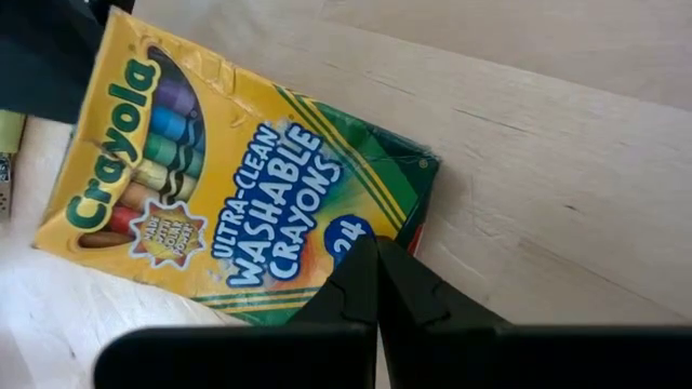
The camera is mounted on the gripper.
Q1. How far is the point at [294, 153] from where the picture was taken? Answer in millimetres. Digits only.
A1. 103

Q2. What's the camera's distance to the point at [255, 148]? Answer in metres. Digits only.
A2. 0.103

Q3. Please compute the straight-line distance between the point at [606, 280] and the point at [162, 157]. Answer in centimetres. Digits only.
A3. 12.5

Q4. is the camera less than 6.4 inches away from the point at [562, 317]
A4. yes

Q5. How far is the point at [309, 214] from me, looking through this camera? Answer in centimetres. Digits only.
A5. 10.4

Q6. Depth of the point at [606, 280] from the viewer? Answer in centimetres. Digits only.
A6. 9.1

